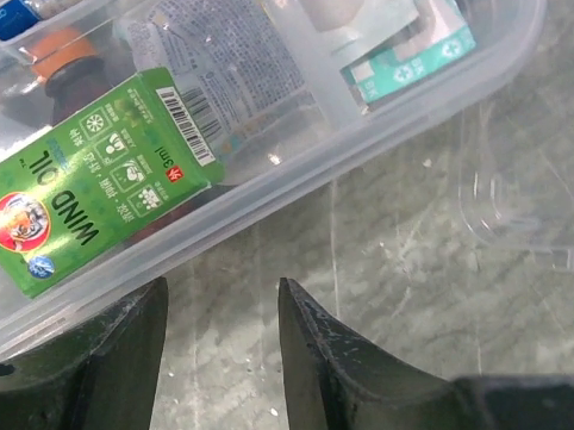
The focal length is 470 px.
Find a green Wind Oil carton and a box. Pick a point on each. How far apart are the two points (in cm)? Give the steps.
Green Wind Oil carton: pixel (88, 199), depth ≈ 16.7 cm
Box: pixel (510, 16), depth ≈ 23.1 cm
Difference across the image ≈ 21.3 cm
Depth difference = 23.1 − 16.7 = 6.4 cm
Straight-line distance = √(difference across the image² + depth difference²) = √(21.3² + 6.4²) = 22.2 cm
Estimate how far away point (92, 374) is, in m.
0.076
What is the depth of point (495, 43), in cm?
23.1
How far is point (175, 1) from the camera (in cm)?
19.5
